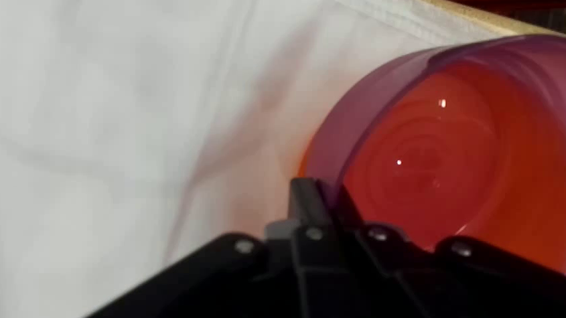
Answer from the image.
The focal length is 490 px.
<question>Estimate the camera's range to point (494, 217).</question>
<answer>22.9 cm.</answer>
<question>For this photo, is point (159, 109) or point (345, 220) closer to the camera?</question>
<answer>Point (345, 220).</answer>
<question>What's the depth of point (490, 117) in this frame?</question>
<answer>21.5 cm.</answer>
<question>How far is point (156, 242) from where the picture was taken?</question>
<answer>21.9 cm.</answer>
